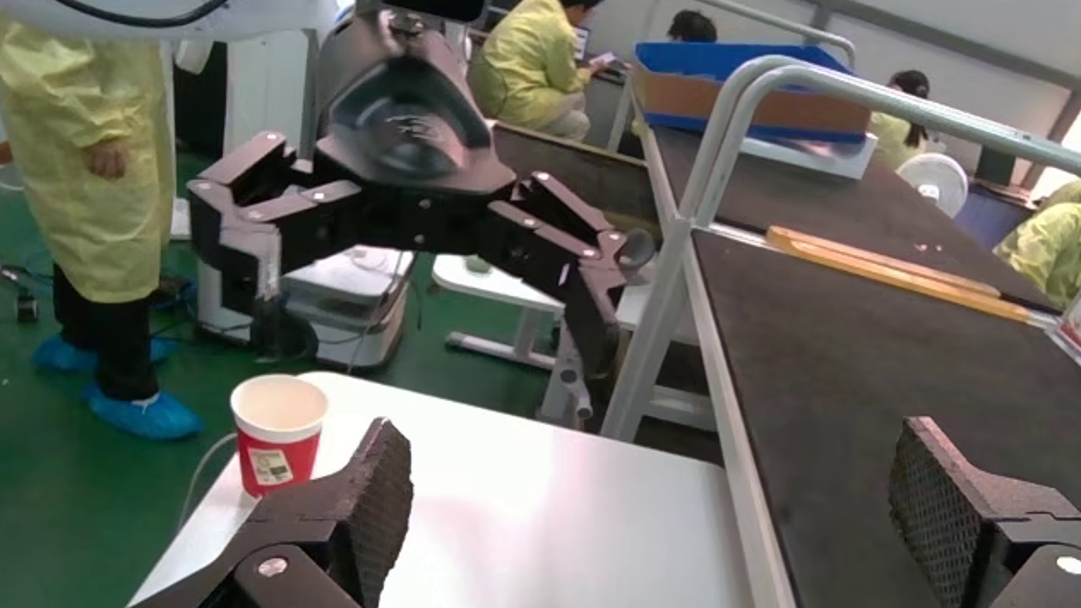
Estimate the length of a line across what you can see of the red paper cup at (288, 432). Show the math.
Physical span: about 6.8 cm
Edges: (239, 440), (320, 427)
Span in pixels = sqrt((320 - 239)^2 + (440 - 427)^2) = 82 px
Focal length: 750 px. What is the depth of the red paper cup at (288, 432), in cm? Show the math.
Distance = focal length * physical span / span in pixels = 750 * 6.8 / 82 = 62.2 cm
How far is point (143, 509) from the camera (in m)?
1.55
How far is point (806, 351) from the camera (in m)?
0.71
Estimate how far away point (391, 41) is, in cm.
30.0
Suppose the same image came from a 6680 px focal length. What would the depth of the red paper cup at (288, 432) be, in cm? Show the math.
Distance = focal length * physical span / span in pixels = 6680 * 6.8 / 82 = 554.0 cm
